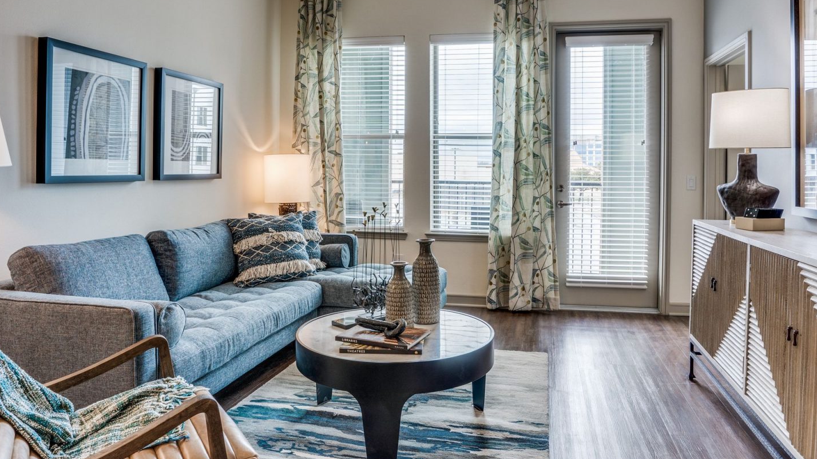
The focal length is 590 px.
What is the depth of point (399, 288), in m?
2.590
